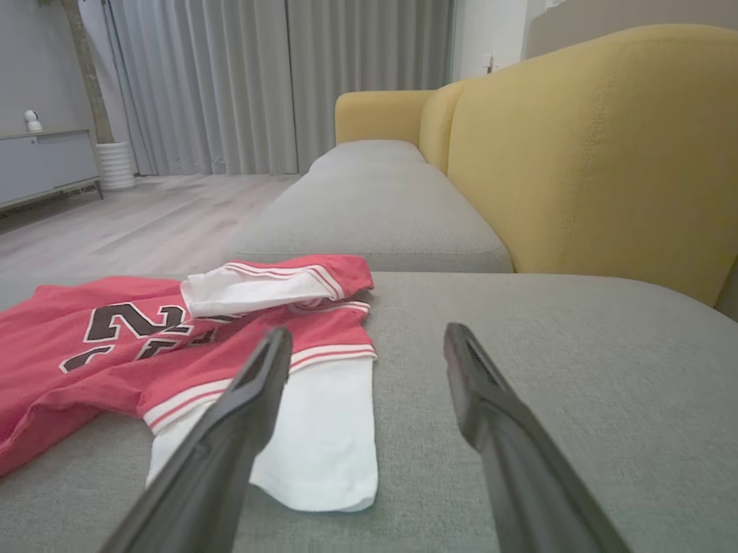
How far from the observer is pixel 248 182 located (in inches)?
133.69

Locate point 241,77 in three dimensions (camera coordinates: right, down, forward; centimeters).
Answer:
(-115.3, -179.5, 353.0)

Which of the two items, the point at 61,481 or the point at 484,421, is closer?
the point at 484,421

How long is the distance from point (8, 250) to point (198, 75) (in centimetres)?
242.6

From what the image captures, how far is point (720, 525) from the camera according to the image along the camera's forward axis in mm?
180

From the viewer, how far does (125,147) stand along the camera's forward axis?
10.230ft

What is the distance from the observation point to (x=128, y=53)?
3459 millimetres

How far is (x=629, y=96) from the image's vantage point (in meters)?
0.520

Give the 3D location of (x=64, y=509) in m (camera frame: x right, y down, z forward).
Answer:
(-0.164, 0.125, 0.185)

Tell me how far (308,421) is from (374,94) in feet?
9.553

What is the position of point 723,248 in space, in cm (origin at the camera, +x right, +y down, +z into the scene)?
(55.0, -4.4, 58.2)

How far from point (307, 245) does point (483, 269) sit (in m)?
0.321

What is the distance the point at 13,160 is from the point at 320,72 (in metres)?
2.418

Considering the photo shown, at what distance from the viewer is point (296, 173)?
3817 mm

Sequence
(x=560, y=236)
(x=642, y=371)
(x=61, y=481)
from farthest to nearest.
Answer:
1. (x=560, y=236)
2. (x=642, y=371)
3. (x=61, y=481)

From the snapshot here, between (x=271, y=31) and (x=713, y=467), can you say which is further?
(x=271, y=31)

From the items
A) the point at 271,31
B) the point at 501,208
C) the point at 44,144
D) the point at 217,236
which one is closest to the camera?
the point at 501,208

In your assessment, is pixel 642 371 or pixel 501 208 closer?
pixel 642 371

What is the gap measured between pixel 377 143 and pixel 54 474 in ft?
8.080

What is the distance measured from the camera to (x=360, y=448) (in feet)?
0.719

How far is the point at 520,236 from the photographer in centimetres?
71.3

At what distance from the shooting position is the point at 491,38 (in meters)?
2.139

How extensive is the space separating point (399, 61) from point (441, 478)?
382.7 centimetres
